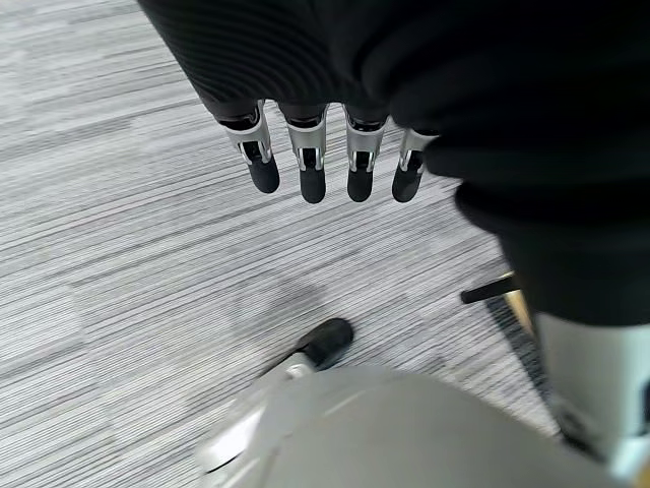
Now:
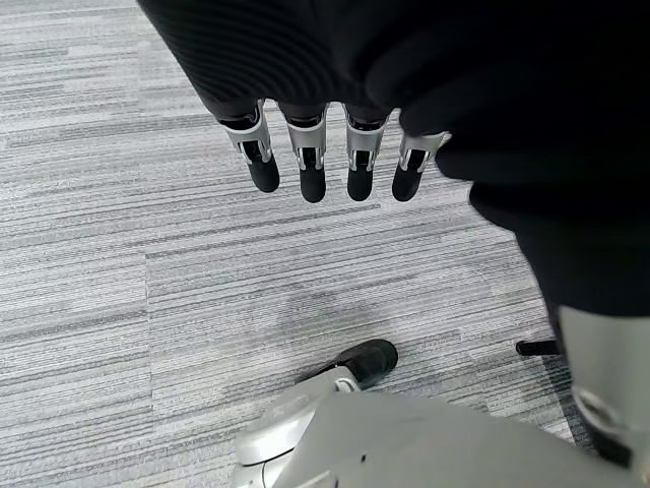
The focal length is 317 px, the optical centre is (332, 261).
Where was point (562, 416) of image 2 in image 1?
[510, 350]
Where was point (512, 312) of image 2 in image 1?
[451, 267]
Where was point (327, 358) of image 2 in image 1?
[287, 347]
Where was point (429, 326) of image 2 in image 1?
[378, 296]
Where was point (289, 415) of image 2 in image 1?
[244, 414]
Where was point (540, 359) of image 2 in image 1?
[483, 303]
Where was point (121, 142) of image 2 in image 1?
[16, 166]
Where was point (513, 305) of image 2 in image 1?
[451, 260]
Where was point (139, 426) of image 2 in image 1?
[106, 458]
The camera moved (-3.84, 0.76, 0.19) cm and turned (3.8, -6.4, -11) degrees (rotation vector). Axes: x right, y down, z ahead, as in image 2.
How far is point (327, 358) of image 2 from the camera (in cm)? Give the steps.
Same point in image 1: (287, 347)
Lens distortion: small
Corrected for the turn = (287, 347) rotated by (-3.8, 6.4, 11) degrees = (304, 362)
Disparity in x = 304 − 327 = -23 px
Pixels from centre = 304 − 332 = -28 px
Depth = (focal length × move right − pixels from centre × move ahead) ÷ disparity = (317 × (-3.84) − (-28) × 0.19) ÷ (-23) = (-1217.28 − (-5.32)) ÷ (-23) = -1211.96 ÷ (-23) = 52.7 cm
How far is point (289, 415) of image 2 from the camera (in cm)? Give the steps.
Same point in image 1: (244, 414)
Lens distortion: small
Corrected for the turn = (244, 414) rotated by (-3.8, 6.4, 11) degrees = (249, 419)
Disparity in x = 249 − 289 = -40 px
Pixels from centre = 249 − 332 = -83 px
Depth = (focal length × move right − pixels from centre × move ahead) ÷ disparity = (317 × (-3.84) − (-83) × 0.19) ÷ (-40) = (-1217.28 − (-15.77)) ÷ (-40) = -1201.51 ÷ (-40) = 30.0 cm
